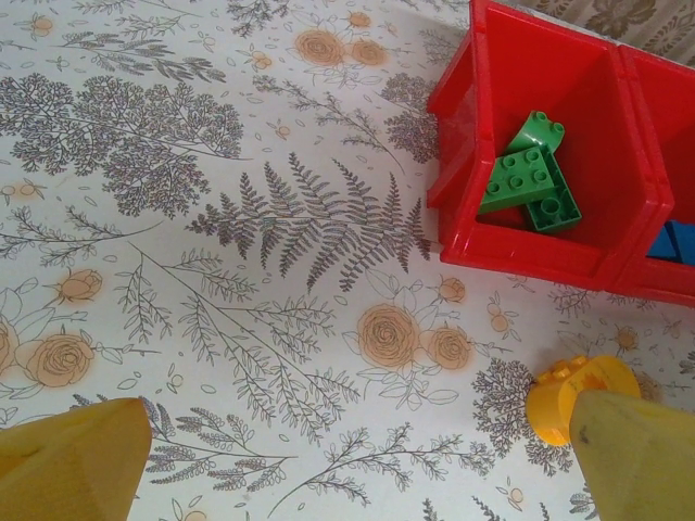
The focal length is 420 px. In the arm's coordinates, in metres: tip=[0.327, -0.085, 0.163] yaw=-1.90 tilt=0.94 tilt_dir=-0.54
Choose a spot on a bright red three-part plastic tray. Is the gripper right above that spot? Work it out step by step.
Bright red three-part plastic tray: at (621, 100)
Where the gripper would land: (280, 446)
Gap right in the image ~ 0.207 m
Gap up in the image ~ 0.214 m
Image right, in the arm's axes = (cos(yaw), sin(yaw)) = (cos(-1.90), sin(-1.90)) = (-0.323, -0.946)
Image up, in the arm's axes = (-sin(yaw), cos(yaw)) = (0.946, -0.323)
Move = gap right * image right + gap up * image up = 0.207 * (-0.323, -0.946) + 0.214 * (0.946, -0.323) = (0.136, -0.265) m
Target = tip + move = (0.327, -0.085) + (0.136, -0.265) = (0.463, -0.350) m
Length of the move = sqrt(0.136**2 + (-0.265)**2) = 0.298 m
Lined up (within 0.02 m)? 0.298 >= 0.02, so no
